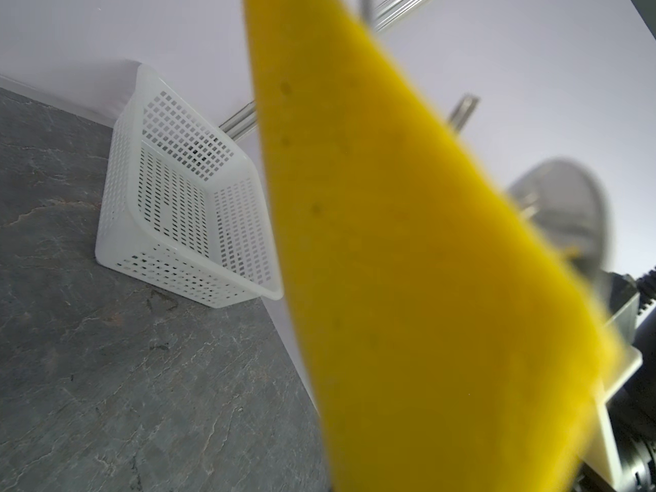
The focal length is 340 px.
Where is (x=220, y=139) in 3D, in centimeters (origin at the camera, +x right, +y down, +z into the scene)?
(-20.3, -19.6, 70.1)

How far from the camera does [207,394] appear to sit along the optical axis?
49.7cm

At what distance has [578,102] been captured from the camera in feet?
1.985

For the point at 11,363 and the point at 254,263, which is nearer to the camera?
the point at 11,363

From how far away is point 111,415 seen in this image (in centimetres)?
38.7

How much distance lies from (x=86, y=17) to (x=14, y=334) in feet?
1.228

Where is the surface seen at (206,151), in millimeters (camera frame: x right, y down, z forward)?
(-228, -174, 707)

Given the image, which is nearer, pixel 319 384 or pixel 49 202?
pixel 319 384

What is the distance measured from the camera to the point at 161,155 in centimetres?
67.4

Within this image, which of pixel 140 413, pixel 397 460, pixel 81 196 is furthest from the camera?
pixel 81 196

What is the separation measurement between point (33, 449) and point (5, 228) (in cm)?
20.3

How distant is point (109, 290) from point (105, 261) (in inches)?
1.27

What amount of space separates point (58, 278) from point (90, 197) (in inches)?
5.18

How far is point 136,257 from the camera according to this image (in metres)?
0.448

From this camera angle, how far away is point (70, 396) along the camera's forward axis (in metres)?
0.368

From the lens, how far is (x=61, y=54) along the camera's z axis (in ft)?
1.678

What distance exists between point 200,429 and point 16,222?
289 millimetres

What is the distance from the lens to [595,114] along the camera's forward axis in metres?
0.596

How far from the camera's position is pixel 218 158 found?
2.381 feet

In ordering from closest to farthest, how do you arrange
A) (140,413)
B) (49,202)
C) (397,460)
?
(397,460) < (140,413) < (49,202)

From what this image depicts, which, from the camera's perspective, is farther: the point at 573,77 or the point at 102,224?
the point at 573,77

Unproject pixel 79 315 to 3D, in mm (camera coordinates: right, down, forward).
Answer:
(-255, 67, 412)

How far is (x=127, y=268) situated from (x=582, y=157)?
0.782 meters
